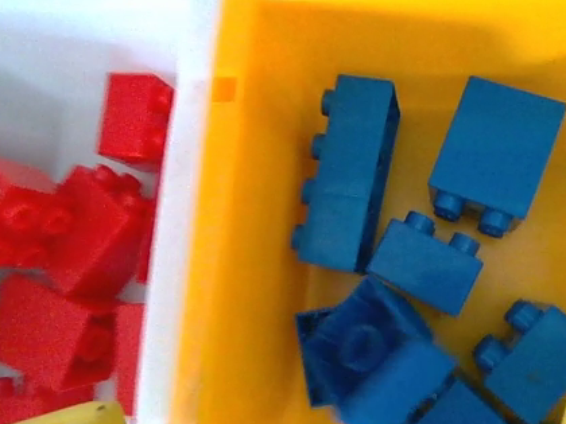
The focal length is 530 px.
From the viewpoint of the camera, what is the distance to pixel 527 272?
0.589 feet

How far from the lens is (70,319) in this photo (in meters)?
0.196

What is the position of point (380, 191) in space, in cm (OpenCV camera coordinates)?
(3.4, -0.7, 18.2)

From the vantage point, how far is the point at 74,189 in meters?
0.203

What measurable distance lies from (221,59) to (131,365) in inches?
4.35

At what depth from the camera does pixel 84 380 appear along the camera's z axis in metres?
0.202

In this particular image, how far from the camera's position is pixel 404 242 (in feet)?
0.532

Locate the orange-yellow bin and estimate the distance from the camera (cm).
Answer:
[247,37], 13.9 cm

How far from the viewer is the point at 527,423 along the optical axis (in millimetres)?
147

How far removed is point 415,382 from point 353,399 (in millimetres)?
19

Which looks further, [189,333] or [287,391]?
[287,391]

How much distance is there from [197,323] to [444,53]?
0.328ft

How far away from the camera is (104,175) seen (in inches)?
8.02

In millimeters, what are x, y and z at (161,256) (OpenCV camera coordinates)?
(-31, 12, 139)

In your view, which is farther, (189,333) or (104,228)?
(104,228)

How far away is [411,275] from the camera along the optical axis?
16.1cm

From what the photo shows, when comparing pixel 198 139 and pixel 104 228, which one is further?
pixel 104 228

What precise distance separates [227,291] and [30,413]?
0.111 m
